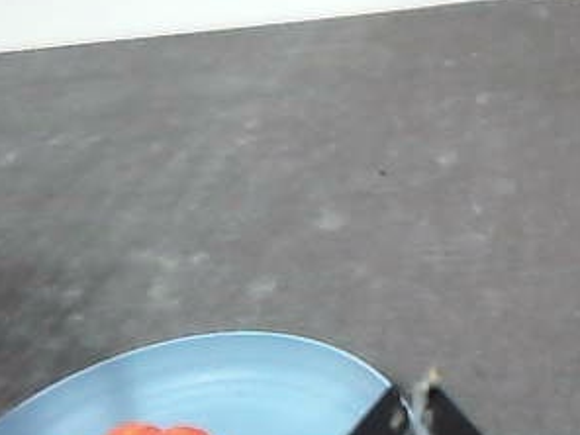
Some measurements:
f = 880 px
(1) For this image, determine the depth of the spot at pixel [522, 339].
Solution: About 0.381 meters.
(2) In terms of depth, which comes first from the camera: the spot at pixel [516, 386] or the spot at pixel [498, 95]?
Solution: The spot at pixel [516, 386].
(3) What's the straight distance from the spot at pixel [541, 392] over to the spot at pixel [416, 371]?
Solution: About 0.057 meters.
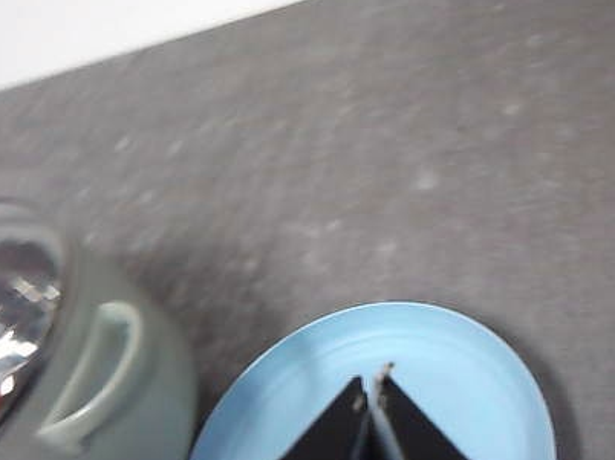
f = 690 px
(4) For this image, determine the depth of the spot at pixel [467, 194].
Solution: About 0.468 meters.
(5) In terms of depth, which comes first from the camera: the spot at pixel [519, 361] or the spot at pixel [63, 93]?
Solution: The spot at pixel [519, 361].
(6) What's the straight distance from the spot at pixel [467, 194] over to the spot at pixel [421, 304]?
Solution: About 0.115 meters.
